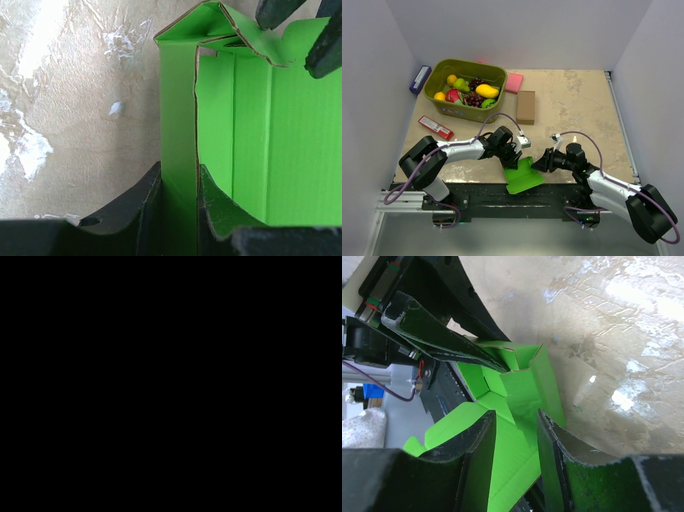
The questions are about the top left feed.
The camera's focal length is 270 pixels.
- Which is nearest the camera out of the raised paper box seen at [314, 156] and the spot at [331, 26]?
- the spot at [331, 26]
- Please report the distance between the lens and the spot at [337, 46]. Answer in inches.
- 3.3 in
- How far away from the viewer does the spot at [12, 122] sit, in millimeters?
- 138 mm
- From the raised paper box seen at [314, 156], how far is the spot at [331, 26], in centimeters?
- 8.9 cm
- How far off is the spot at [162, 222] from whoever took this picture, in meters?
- 0.111 m
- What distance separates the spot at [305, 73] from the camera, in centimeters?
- 14.6 cm
